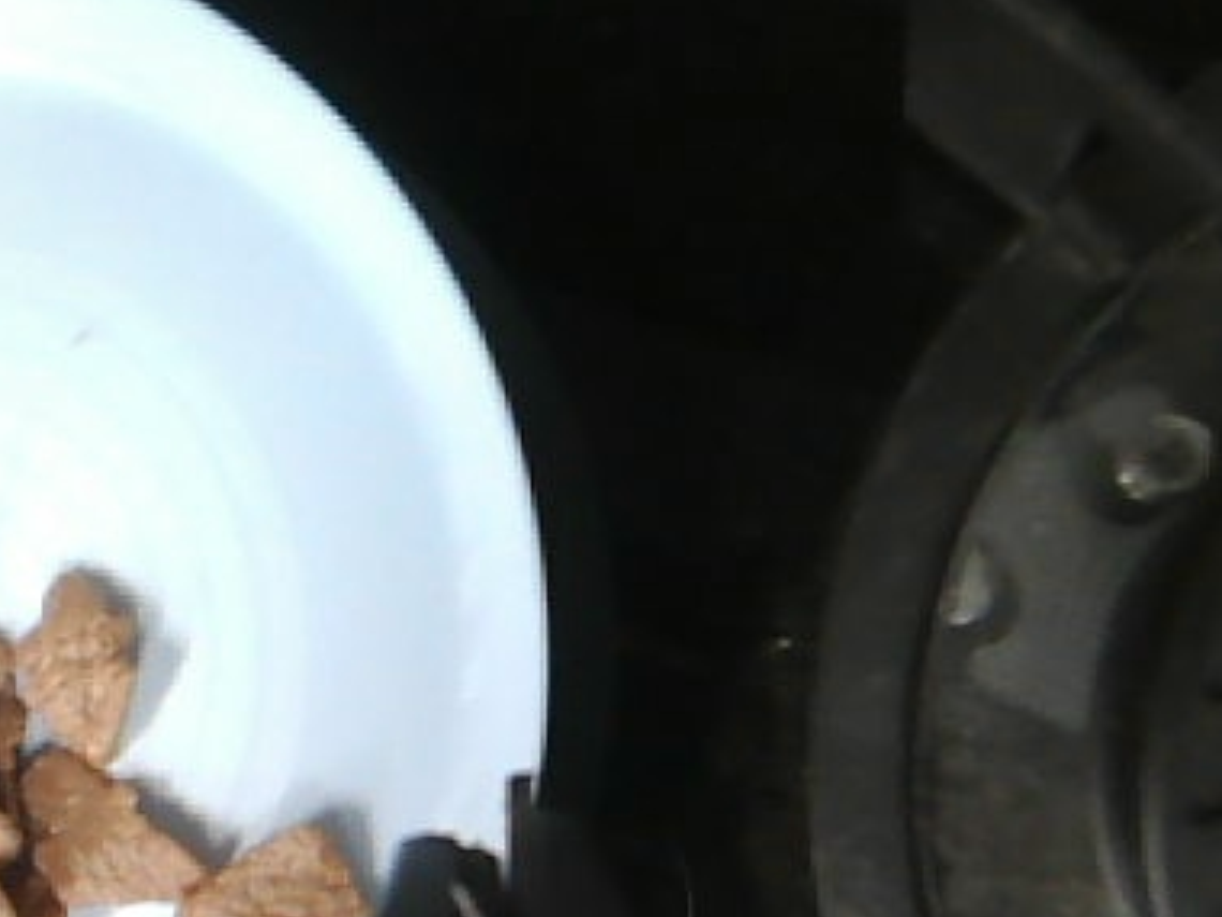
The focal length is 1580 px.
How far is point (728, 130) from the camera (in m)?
0.195
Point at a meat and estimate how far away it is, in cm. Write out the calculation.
Location: (75, 661)
Endpoints: (75, 574), (75, 751)
Size in pixels = 751 - 574 = 177 px
Actual size ≈ 2.3 cm
Depth = focal length × actual size / size in pixels = 1580 × 2.3 / 177 = 20.5 cm
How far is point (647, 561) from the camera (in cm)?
19.6
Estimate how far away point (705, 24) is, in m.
0.197
